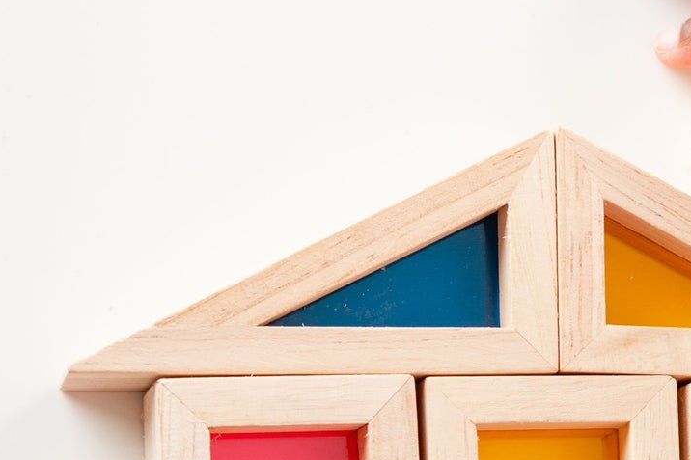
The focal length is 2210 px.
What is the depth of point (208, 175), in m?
0.632
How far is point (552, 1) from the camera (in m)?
0.663
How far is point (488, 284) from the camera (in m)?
0.603
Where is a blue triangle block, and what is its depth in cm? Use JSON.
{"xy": [420, 288], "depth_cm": 59.7}
